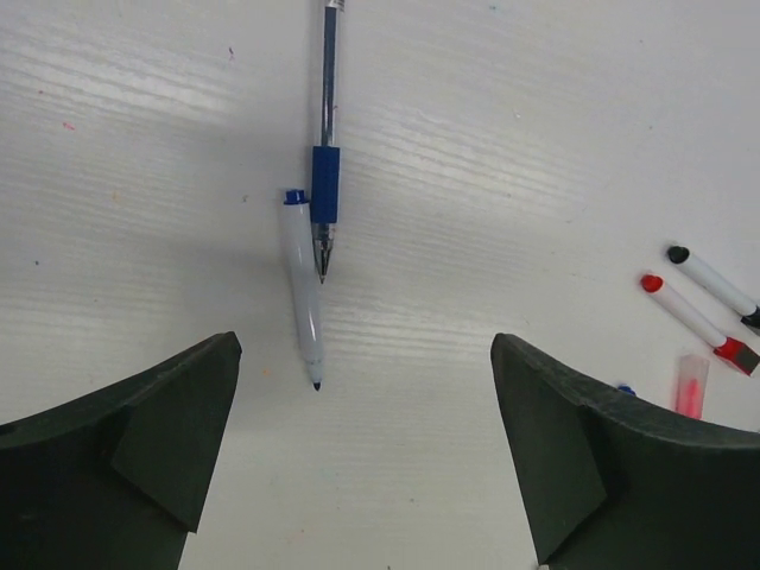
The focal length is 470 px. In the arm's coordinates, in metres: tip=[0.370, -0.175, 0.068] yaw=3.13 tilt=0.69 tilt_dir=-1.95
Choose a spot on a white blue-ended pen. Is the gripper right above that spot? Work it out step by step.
White blue-ended pen: at (304, 279)
Where the gripper would land: (334, 298)
Offset right in the image ≈ -0.012 m
Offset up in the image ≈ 0.010 m
Image right, in the arm's axes = (cos(yaw), sin(yaw)) = (cos(3.13), sin(3.13)) = (-1.000, 0.012)
Image up, in the arm's axes = (-sin(yaw), cos(yaw)) = (-0.012, -1.000)
Move = offset right × image right + offset up × image up = -0.012 × (-1.000, 0.012) + 0.010 × (-0.012, -1.000) = (0.012, -0.010) m
Goal = tip + move = (0.370, -0.175) + (0.012, -0.010) = (0.382, -0.185) m
Length of the move = √(0.012² + (-0.010)²) = 0.016 m
Lined up (within 0.02 m)? 0.016 < 0.02, so yes
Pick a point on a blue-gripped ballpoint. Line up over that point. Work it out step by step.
Blue-gripped ballpoint: at (325, 154)
Where the gripper would land: (334, 298)
Offset right in the image ≈ -0.003 m
Offset up in the image ≈ 0.059 m
Image right, in the arm's axes = (cos(yaw), sin(yaw)) = (cos(3.13), sin(3.13)) = (-1.000, 0.012)
Image up, in the arm's axes = (-sin(yaw), cos(yaw)) = (-0.012, -1.000)
Move = offset right × image right + offset up × image up = -0.003 × (-1.000, 0.012) + 0.059 × (-0.012, -1.000) = (0.002, -0.059) m
Goal = tip + move = (0.370, -0.175) + (0.002, -0.059) = (0.372, -0.234) m
Length of the move = √(0.002² + (-0.059)²) = 0.059 m
Lined up already (within 0.02 m)? 0.059 ≥ 0.02, so no
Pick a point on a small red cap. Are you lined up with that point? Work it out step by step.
Small red cap: at (653, 284)
Where the gripper would land: (334, 298)
Offset right in the image ≈ 0.165 m
Offset up in the image ≈ -0.004 m
Image right, in the arm's axes = (cos(yaw), sin(yaw)) = (cos(3.13), sin(3.13)) = (-1.000, 0.012)
Image up, in the arm's axes = (-sin(yaw), cos(yaw)) = (-0.012, -1.000)
Move = offset right × image right + offset up × image up = 0.165 × (-1.000, 0.012) + (-0.004) × (-0.012, -1.000) = (-0.165, 0.006) m
Goal = tip + move = (0.370, -0.175) + (-0.165, 0.006) = (0.205, -0.169) m
Length of the move = √((-0.165)² + 0.006²) = 0.165 m
Lined up (within 0.02 m)? 0.165 ≥ 0.02, so no
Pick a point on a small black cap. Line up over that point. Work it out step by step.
Small black cap: at (679, 254)
Where the gripper would land: (334, 298)
Offset right in the image ≈ 0.180 m
Offset up in the image ≈ 0.010 m
Image right, in the arm's axes = (cos(yaw), sin(yaw)) = (cos(3.13), sin(3.13)) = (-1.000, 0.012)
Image up, in the arm's axes = (-sin(yaw), cos(yaw)) = (-0.012, -1.000)
Move = offset right × image right + offset up × image up = 0.180 × (-1.000, 0.012) + 0.010 × (-0.012, -1.000) = (-0.180, -0.008) m
Goal = tip + move = (0.370, -0.175) + (-0.180, -0.008) = (0.190, -0.183) m
Length of the move = √((-0.180)² + (-0.008)²) = 0.180 m
Lined up already (within 0.02 m)? 0.180 ≥ 0.02, so no
